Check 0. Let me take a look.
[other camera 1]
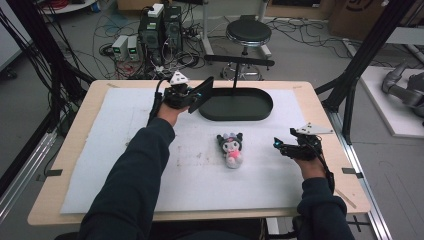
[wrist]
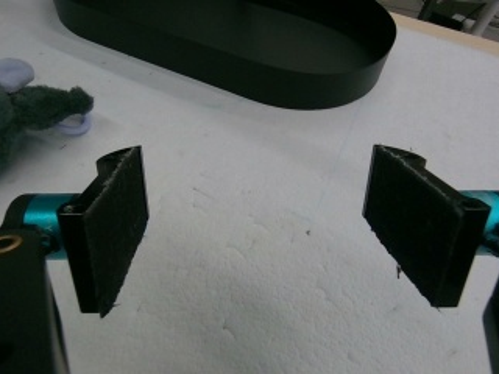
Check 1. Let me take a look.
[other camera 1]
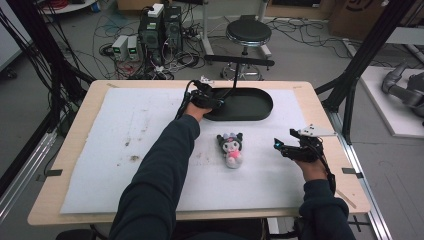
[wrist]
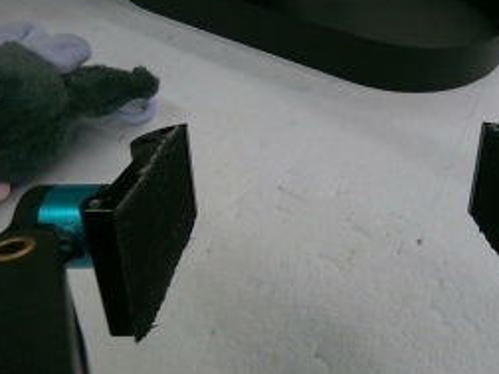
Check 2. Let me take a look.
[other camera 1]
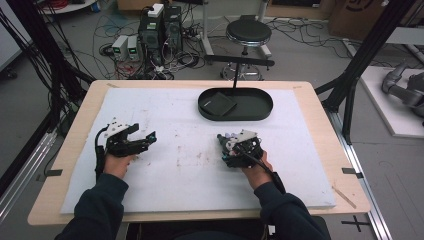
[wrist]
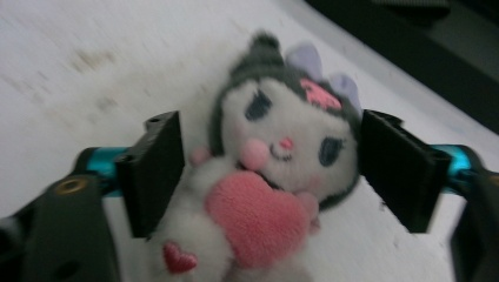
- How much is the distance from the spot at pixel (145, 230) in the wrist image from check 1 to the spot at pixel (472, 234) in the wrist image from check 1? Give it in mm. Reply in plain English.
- It comes to 145 millimetres.
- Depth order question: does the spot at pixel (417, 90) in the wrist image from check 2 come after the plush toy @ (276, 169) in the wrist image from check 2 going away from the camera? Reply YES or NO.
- YES
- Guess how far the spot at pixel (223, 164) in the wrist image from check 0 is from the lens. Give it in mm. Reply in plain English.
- About 199 millimetres.
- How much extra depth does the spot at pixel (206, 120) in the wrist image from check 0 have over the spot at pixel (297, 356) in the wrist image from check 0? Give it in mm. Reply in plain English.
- The spot at pixel (206, 120) in the wrist image from check 0 sits 81 millimetres further back.
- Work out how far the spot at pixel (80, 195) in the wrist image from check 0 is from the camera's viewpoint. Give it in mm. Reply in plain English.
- Looks like 81 millimetres.
